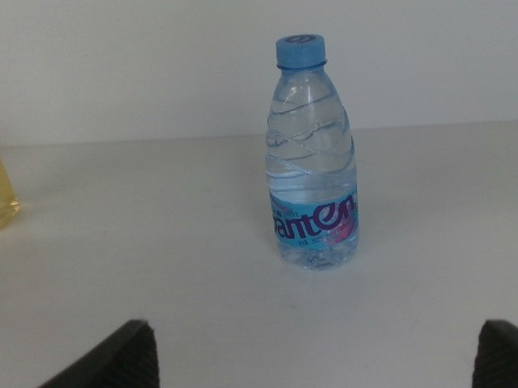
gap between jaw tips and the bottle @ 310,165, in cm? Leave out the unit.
24.7
